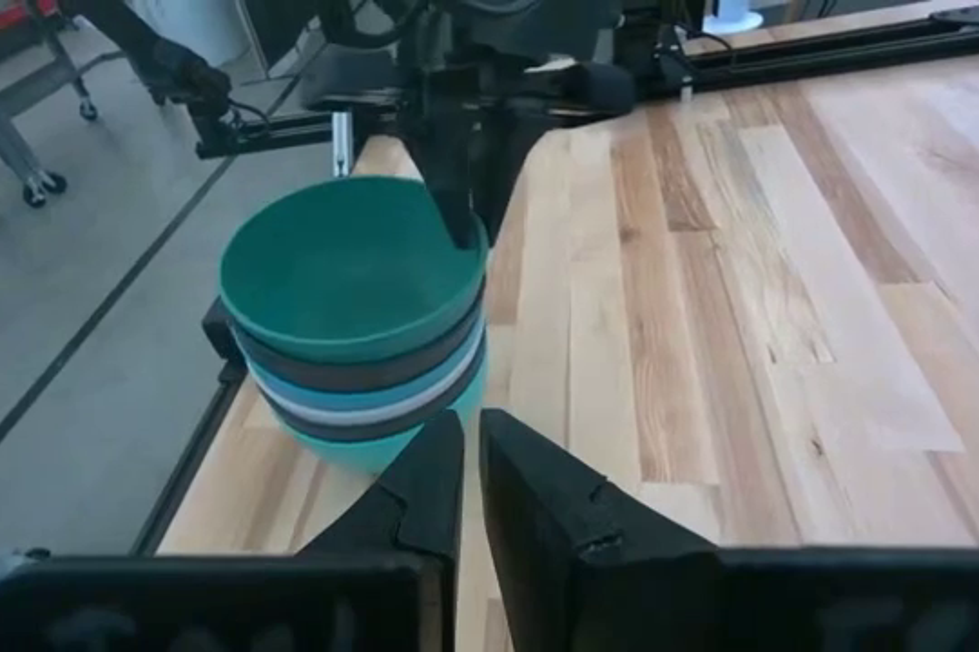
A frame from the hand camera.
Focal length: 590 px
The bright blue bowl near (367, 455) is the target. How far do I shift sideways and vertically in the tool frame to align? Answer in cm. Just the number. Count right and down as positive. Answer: (-3.6, 12.5)
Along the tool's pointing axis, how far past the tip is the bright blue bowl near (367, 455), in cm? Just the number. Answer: 18.5
